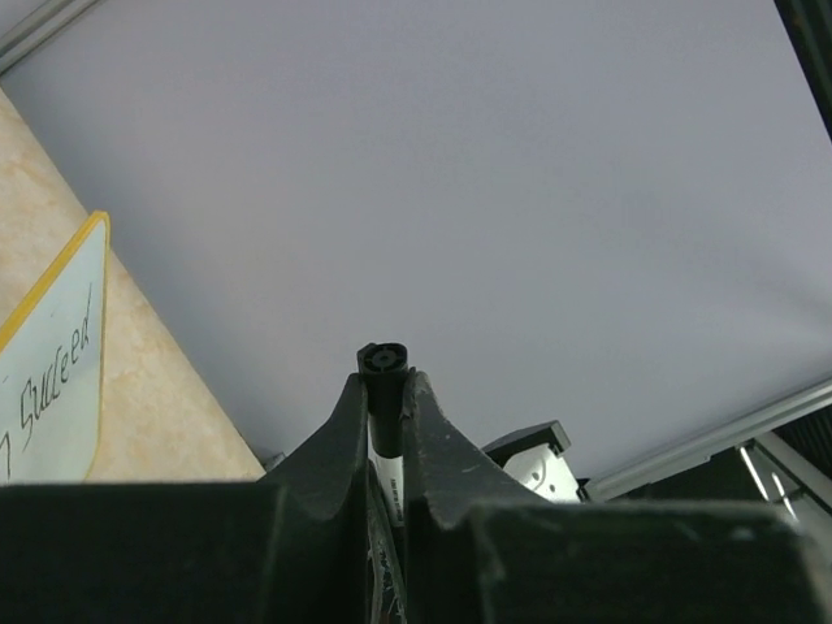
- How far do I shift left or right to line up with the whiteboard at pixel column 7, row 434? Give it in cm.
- About 21.7 centimeters left.
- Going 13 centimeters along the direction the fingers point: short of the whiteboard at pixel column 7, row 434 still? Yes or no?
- No.
